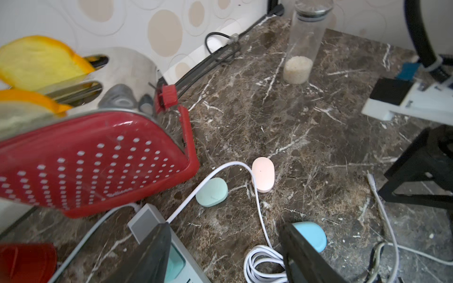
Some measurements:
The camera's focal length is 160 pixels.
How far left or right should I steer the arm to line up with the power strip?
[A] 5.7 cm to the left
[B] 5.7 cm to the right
[A]
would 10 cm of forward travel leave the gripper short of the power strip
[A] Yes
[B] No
[B]
